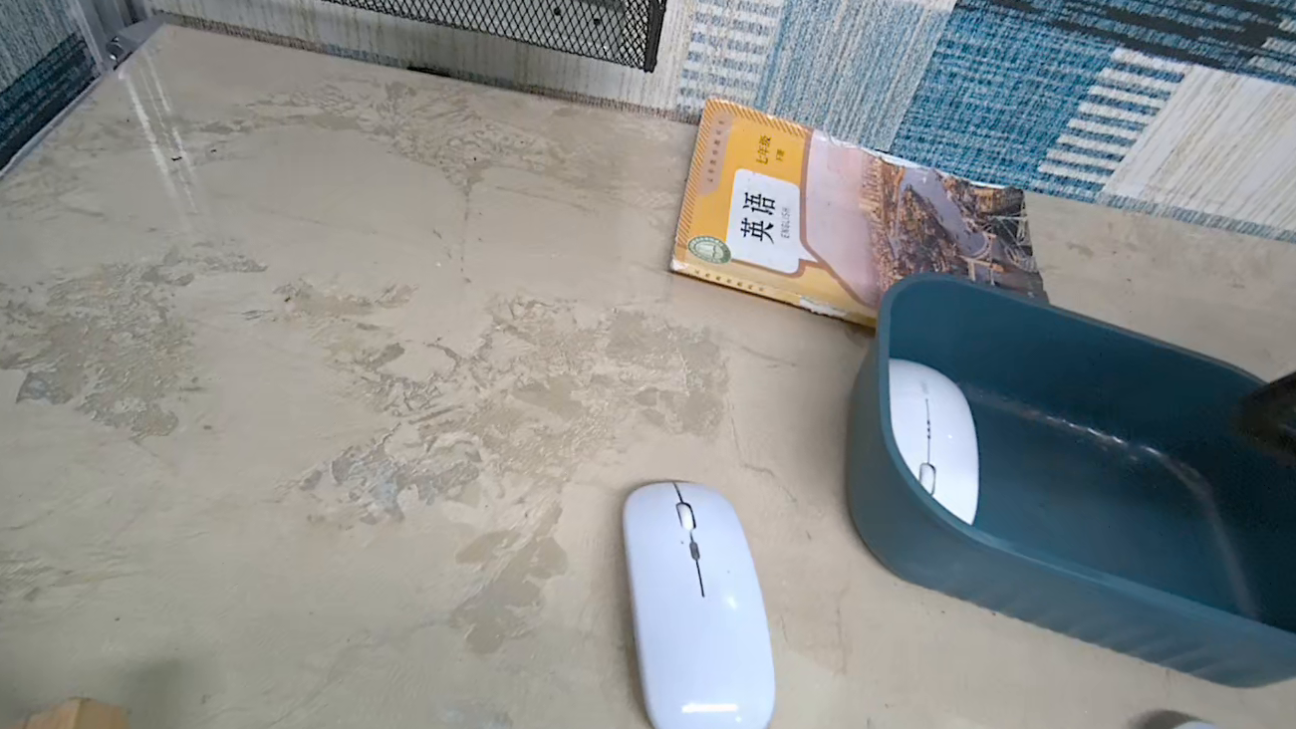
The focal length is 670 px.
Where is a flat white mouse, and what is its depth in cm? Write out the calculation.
Position in the image: (700, 615)
Endpoints: (631, 623), (765, 607)
Apparent span = √((765 − 631)² + (623 − 607)²) = 135 px
Physical span ≈ 5.5 cm
Distance = focal length × physical span / apparent span = 670 × 5.5 / 135 = 27.3 cm
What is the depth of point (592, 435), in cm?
34.0
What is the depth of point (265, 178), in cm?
40.9
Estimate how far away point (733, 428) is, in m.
0.359
